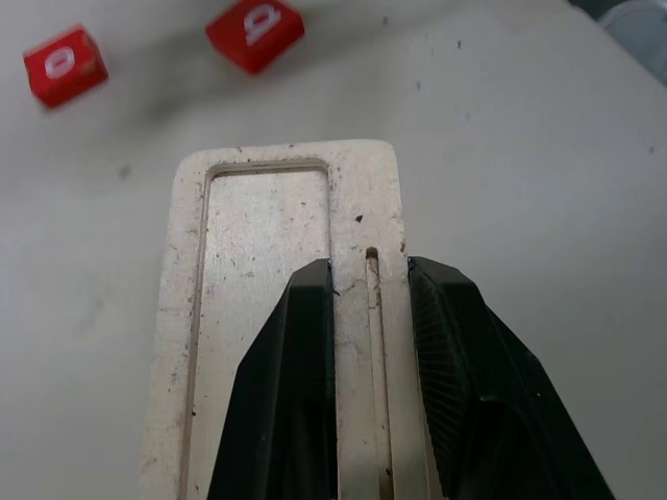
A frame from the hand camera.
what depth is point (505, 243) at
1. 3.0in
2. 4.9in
2. 4.9in
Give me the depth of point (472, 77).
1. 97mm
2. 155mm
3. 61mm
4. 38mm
2. 155mm
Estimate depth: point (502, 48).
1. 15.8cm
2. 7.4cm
1. 15.8cm
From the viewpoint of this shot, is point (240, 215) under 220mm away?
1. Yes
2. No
1. Yes
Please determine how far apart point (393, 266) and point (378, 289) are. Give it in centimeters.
0.7cm
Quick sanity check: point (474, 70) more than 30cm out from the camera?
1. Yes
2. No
2. No
